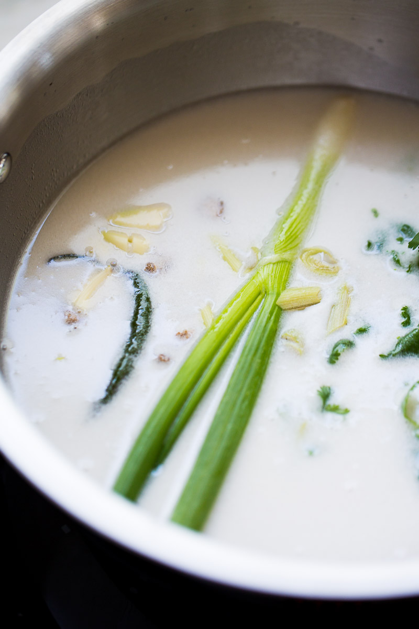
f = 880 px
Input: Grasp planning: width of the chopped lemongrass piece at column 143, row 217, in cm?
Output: 1.0 cm
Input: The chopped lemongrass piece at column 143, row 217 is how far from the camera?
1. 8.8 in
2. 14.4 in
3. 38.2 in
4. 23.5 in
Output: 2
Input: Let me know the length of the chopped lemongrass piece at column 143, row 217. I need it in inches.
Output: 1.0 in
